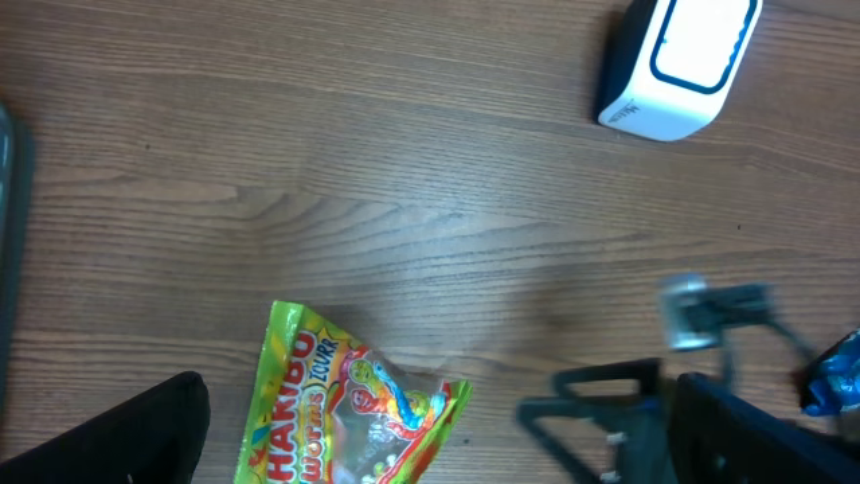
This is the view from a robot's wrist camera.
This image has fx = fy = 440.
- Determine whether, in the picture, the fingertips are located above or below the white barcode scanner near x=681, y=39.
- below
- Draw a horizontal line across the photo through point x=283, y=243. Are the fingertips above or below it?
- below
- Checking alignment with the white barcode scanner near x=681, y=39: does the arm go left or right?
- right
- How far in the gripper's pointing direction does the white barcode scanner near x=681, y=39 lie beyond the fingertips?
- about 31.0 centimetres
